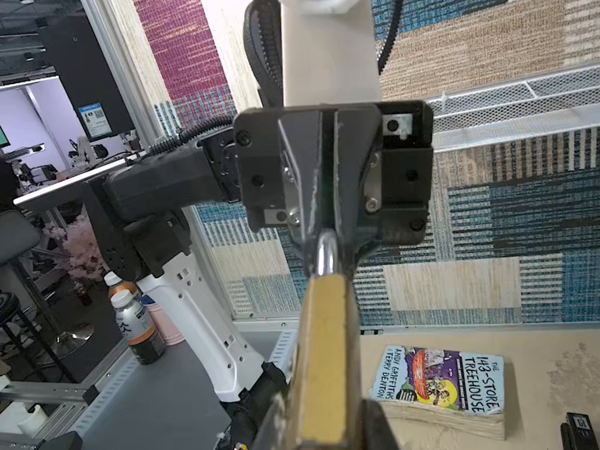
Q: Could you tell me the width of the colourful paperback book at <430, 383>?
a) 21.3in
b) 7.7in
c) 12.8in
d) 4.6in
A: d
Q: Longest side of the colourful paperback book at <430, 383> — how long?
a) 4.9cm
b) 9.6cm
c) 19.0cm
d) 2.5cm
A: c
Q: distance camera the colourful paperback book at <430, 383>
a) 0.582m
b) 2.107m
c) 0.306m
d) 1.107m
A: a
